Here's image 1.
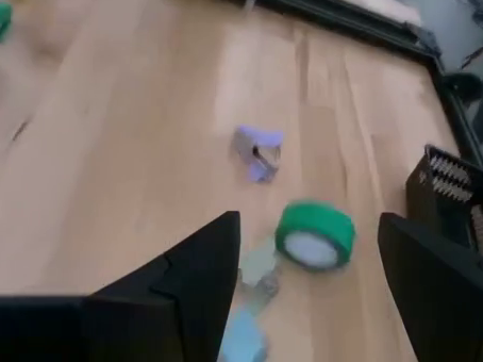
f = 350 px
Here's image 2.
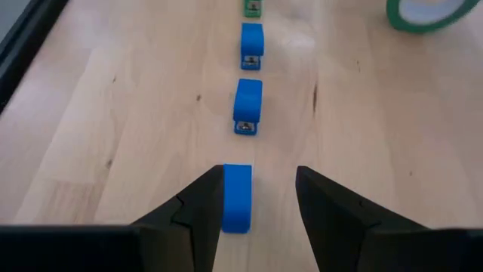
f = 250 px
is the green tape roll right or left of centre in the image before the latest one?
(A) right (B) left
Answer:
A
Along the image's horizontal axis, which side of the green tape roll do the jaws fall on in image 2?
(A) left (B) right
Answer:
A
